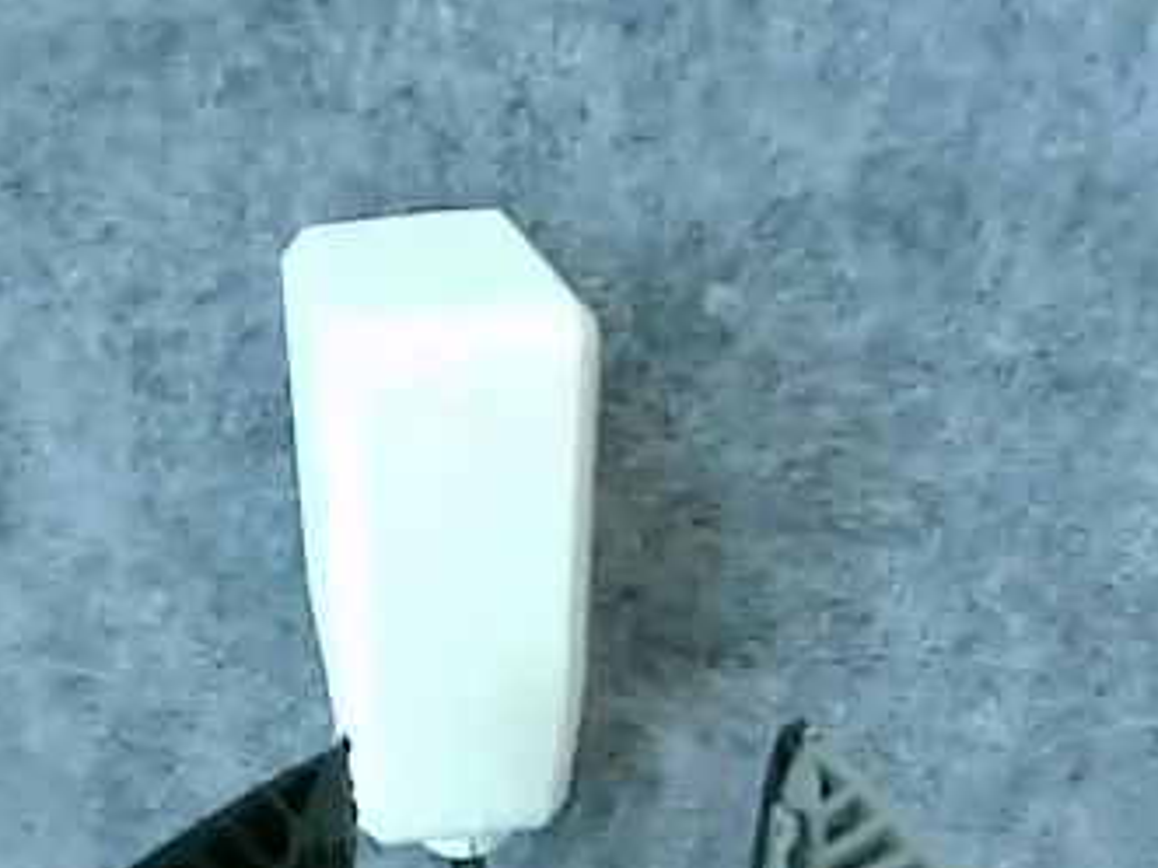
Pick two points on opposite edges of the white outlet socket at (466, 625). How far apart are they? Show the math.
Actual span ≈ 5.5 cm
Edge pixels: (432, 211), (485, 850)
Span in pixels = √((485 - 432)² + (850 - 211)²) = 641 px
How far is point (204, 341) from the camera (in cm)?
14.8
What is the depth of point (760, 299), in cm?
14.2
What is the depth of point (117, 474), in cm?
15.4
